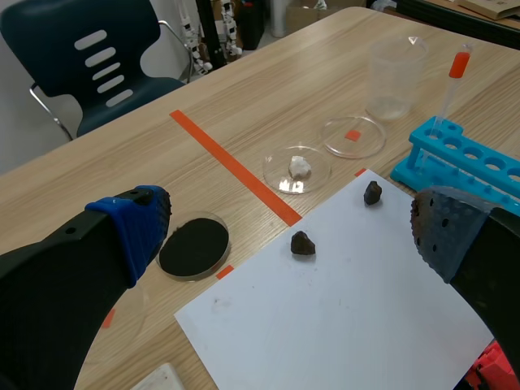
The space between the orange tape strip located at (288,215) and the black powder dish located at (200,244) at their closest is 0.058 meters.
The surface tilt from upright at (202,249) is 88°.
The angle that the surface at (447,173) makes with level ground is 5°.
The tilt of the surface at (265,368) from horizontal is 0°.
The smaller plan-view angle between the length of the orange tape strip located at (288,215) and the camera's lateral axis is 52°.
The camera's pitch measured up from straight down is 41°.
